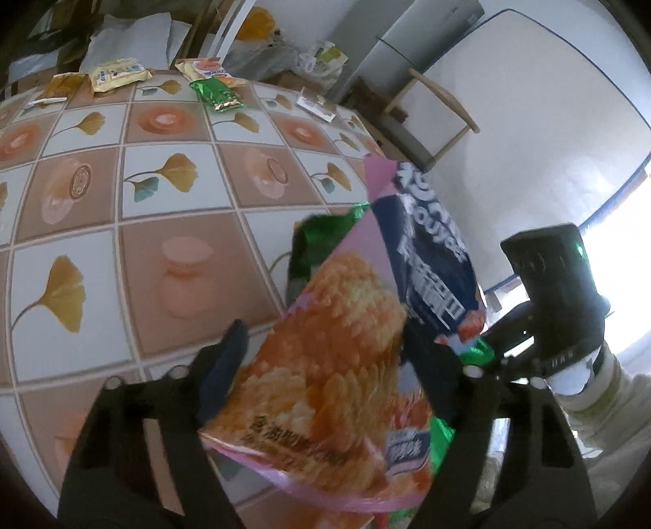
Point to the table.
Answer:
(102, 204)

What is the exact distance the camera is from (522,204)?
1.031m

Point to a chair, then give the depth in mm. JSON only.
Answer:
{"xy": [440, 110], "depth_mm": 1324}

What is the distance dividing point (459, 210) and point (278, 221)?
4.564 feet

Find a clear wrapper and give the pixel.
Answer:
[315,107]

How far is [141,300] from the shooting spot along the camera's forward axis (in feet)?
0.387

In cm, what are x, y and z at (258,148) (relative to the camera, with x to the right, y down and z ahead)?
(-7.8, -12.5, 25.7)

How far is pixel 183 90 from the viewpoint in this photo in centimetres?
24.6

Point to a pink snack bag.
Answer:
[326, 350]

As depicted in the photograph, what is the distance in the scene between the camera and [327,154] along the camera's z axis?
337mm

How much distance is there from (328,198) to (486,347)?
0.717ft

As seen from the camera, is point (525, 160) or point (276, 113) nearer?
point (276, 113)

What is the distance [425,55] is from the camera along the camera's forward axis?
1.310 meters

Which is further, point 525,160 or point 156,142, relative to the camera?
point 525,160

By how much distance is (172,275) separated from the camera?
138 mm

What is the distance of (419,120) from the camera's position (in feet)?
4.741

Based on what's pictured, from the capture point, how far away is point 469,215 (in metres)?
1.266

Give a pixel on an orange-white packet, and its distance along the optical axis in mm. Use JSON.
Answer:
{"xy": [206, 69], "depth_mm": 266}

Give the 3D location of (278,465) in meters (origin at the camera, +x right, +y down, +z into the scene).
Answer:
(-0.017, 0.071, 0.063)

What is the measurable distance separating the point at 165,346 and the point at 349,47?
2.041 m

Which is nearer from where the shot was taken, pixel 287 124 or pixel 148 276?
pixel 148 276

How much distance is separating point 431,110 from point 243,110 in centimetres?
156.9

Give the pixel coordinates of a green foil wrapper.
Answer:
(313, 248)
